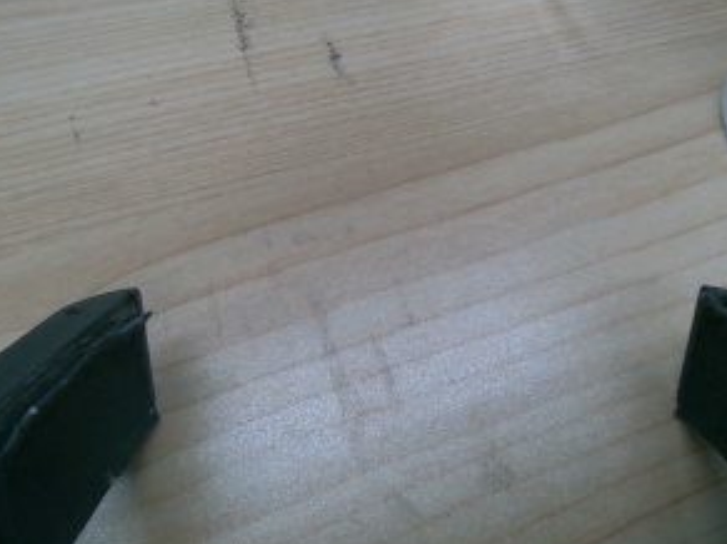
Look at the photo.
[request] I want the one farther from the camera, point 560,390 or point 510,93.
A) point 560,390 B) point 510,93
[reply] B) point 510,93
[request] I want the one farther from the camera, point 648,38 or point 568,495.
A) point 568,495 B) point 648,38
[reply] B) point 648,38
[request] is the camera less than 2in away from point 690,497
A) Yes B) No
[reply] B) No
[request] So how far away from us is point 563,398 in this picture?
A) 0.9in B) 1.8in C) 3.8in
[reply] C) 3.8in
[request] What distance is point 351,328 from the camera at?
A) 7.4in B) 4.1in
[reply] B) 4.1in
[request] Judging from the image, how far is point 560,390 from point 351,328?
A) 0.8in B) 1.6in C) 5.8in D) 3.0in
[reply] B) 1.6in
